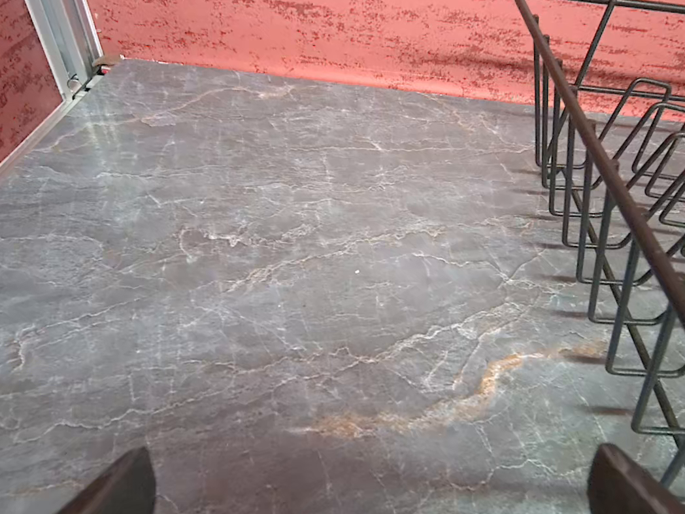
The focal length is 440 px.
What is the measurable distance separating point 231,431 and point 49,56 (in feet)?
1.277

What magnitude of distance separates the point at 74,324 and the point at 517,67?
16.00 inches

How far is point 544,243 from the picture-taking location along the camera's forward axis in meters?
0.281

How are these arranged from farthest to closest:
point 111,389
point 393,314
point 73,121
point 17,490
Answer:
1. point 73,121
2. point 393,314
3. point 111,389
4. point 17,490

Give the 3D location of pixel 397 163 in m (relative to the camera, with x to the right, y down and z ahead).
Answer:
(0.043, -0.068, 0.328)

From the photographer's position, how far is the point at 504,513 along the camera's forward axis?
18.4 cm

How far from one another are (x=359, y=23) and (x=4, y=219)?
0.307 m

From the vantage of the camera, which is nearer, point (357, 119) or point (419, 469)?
point (419, 469)

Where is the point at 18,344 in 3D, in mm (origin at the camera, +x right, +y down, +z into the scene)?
(-153, 38, 223)

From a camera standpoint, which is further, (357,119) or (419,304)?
(357,119)

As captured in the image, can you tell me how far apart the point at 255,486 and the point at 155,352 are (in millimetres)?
78

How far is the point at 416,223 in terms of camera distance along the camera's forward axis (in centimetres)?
28.7

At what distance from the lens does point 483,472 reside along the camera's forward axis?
0.193m

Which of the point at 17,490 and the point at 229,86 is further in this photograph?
the point at 229,86

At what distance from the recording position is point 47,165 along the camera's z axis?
0.307m

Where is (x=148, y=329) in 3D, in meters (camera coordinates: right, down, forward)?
(-0.095, 0.033, 0.230)

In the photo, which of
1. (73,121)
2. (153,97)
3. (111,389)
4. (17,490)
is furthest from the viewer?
(153,97)

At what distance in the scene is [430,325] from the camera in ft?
0.783

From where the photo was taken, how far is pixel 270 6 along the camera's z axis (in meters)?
0.392

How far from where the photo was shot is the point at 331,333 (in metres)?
0.233

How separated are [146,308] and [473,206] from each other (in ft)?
0.693

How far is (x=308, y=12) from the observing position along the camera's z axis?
39.2 centimetres

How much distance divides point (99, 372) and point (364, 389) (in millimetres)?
123
